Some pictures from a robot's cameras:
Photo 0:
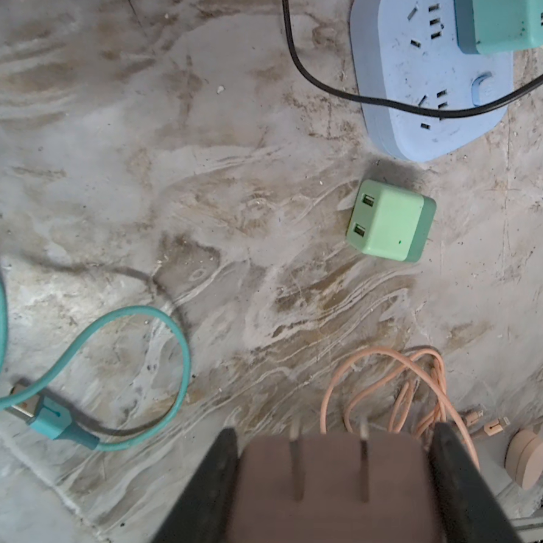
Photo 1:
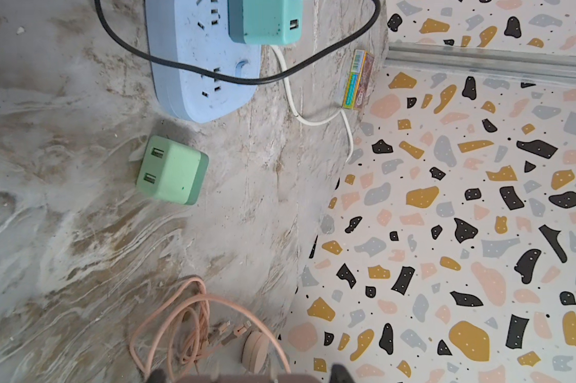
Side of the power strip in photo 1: left.
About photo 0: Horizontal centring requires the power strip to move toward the left.
